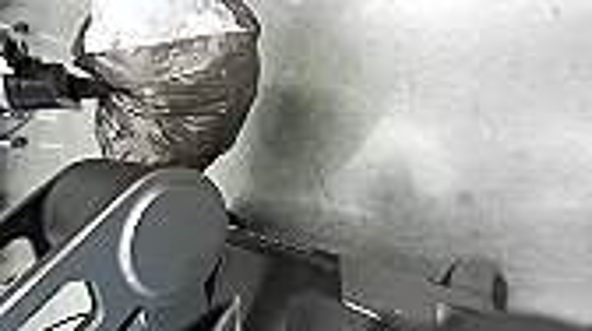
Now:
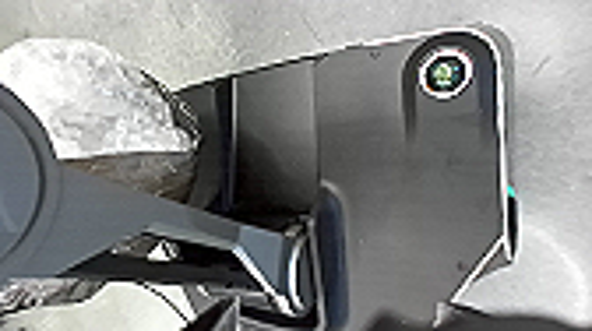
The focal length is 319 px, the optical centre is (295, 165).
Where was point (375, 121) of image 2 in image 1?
out of view
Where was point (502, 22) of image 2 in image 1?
[523, 264]
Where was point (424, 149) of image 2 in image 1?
out of view
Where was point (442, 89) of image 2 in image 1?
out of view
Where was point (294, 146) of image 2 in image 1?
out of view
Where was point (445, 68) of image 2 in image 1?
out of view
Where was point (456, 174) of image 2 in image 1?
out of view
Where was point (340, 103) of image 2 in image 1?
out of view
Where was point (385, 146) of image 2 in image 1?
out of view
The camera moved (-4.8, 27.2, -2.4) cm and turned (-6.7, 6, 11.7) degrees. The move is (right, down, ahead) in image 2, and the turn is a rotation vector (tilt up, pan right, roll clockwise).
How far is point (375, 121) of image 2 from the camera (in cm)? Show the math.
Same point in image 1: out of view, so can't triangulate
Estimated depth ≈ 41.4 cm
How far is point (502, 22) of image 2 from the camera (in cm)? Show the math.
Same point in image 1: (523, 264)
Lens distortion: small
Corrected for the turn = (523, 264) rotated by (6.7, -6, -11.7) degrees = (482, 179)
Disparity in y = 179 − 22 = 157 px
Pixels from centre = 179 − 165 = 14 px
Depth = (focal length × move down − pixels from centre × move ahead) ÷ disparity = (319 × 27.2 − 14 × (-2.4)) ÷ 157 = (8676.8 − (-33.6)) ÷ 157 = 8710.4 ÷ 157 = 55.5 cm
